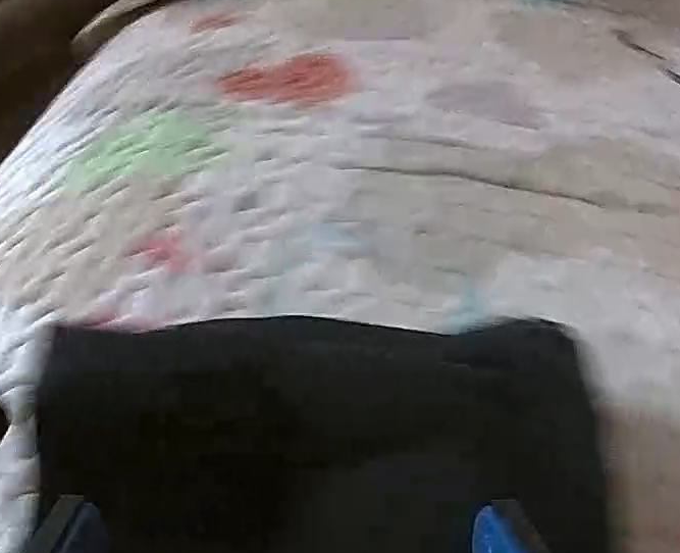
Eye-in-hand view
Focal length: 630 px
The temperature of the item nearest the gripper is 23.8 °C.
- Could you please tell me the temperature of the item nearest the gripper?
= The temperature of the item nearest the gripper is 23.8 °C.
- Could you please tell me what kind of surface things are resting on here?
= Things are resting on a pale quilted cover with colorful patches on it.
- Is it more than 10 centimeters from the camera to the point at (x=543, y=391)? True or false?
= True.
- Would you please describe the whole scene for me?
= A piece of black fabric lies on a light-colored quilted cover decorated with red, green, pale blue and beige shapes. The tips of two gripper fingers with blue parts show at the bottom edge. The picture is somewhat blurry.
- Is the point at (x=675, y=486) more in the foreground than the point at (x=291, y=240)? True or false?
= True.
